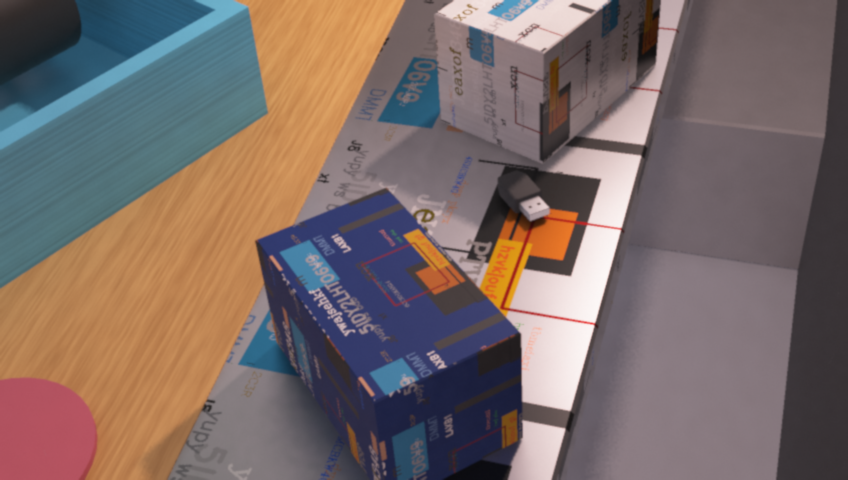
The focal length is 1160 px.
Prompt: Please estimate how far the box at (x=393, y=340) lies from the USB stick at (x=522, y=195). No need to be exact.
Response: roughly 18 cm

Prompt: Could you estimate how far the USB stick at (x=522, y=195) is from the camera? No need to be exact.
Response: roughly 63 cm

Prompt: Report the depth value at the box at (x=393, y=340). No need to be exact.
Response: roughly 47 cm

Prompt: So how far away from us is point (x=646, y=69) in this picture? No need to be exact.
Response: roughly 72 cm

